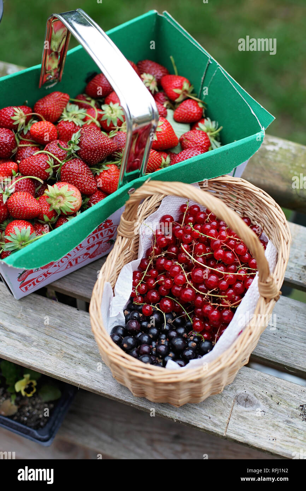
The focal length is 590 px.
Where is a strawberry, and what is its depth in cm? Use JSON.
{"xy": [92, 145], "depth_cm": 49.3}
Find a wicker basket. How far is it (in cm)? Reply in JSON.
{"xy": [268, 286], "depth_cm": 41.2}
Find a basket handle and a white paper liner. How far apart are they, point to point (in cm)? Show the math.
Basket handle: at (116, 77), depth ≈ 41.4 cm
White paper liner: at (126, 288), depth ≈ 46.3 cm
Gap across the image ≈ 15.1 cm
Depth gap = 46.3 - 41.4 = 4.9 cm
Total distance = √(gap across the image² + depth gap²) = √(15.1² + 4.9²) = 15.9 cm
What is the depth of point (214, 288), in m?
0.456
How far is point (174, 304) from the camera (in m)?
0.473
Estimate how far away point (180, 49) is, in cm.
59.5
